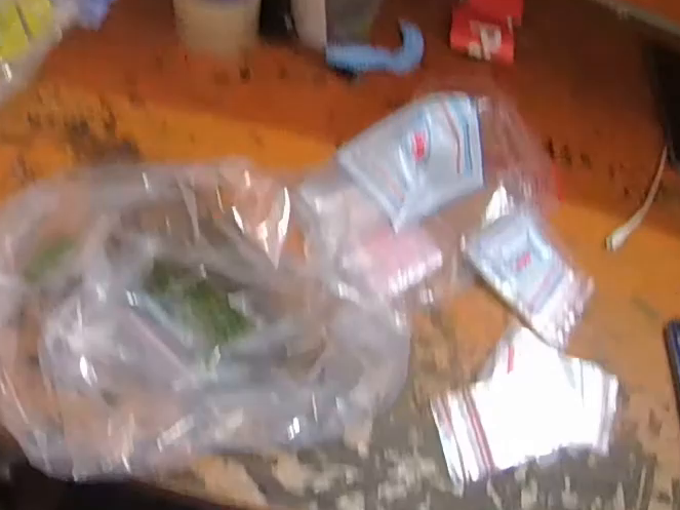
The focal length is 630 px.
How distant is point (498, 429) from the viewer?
19.39 inches

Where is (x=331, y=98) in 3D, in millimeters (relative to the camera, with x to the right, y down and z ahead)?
(-5, -165, 660)

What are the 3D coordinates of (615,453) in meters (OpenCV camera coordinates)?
(0.256, 0.171, 0.504)

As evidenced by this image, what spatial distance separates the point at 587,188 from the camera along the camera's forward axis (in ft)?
2.202

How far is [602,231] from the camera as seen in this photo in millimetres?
631

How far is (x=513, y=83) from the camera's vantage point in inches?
28.35

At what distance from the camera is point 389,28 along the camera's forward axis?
727 mm

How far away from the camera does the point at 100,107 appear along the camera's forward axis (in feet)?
1.913

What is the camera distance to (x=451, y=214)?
0.559m

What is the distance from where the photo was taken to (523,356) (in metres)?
0.523

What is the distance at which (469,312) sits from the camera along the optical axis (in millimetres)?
549

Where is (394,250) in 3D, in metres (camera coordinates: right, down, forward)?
(0.046, -0.003, 0.531)
